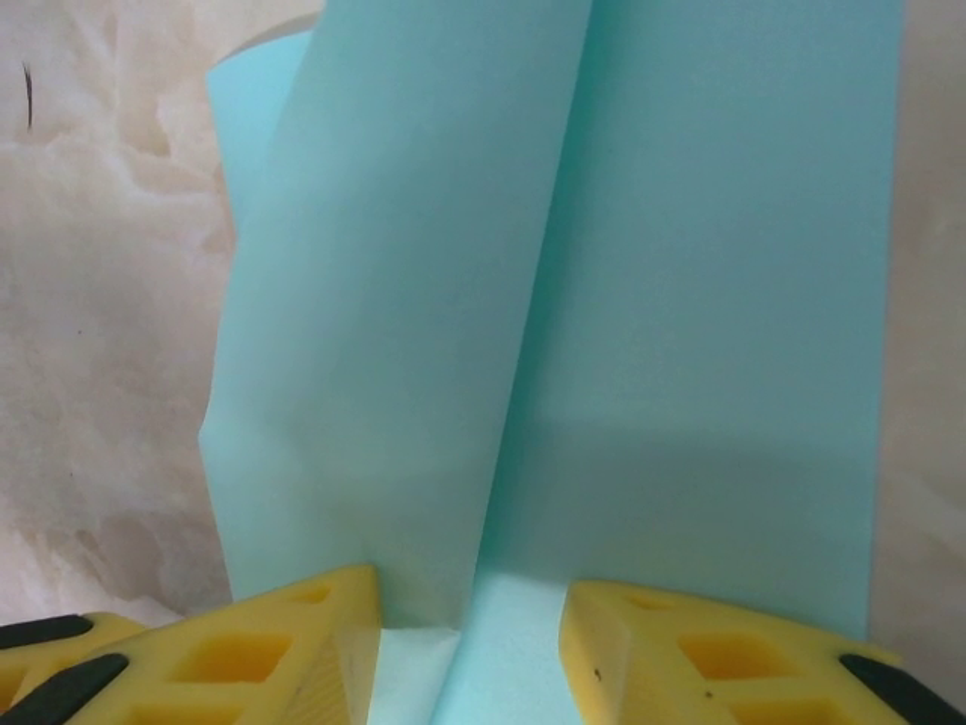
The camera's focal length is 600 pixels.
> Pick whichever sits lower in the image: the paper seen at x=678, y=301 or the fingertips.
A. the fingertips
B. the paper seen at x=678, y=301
A
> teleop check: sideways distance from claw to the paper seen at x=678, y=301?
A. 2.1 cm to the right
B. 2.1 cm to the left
A
